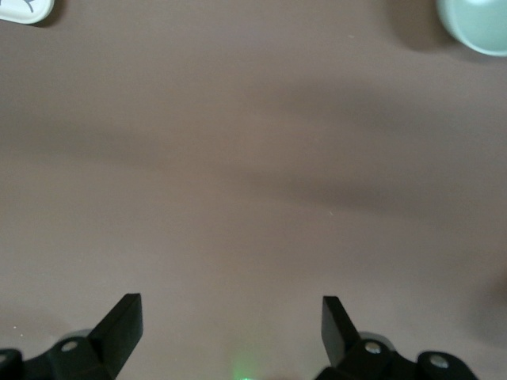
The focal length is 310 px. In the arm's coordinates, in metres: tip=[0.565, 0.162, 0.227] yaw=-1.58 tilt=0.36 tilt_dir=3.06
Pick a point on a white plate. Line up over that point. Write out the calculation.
White plate: at (32, 15)
Spot straight below the gripper: (249, 153)
Error right in the image ≈ -0.207 m
Error up in the image ≈ 0.147 m
Image right, in the arm's axes = (cos(yaw), sin(yaw)) = (cos(-1.58), sin(-1.58)) = (-0.009, -1.000)
Image up, in the arm's axes = (-sin(yaw), cos(yaw)) = (1.000, -0.009)
Move = error right × image right + error up × image up = -0.207 × (-0.009, -1.000) + 0.147 × (1.000, -0.009) = (0.149, 0.206) m
Goal = tip + move = (0.565, 0.162) + (0.149, 0.206) = (0.714, 0.368) m
Distance to move = √(0.149² + 0.206²) = 0.254 m
Lined up before moving (within 0.02 m)? 0.254 ≥ 0.02, so no
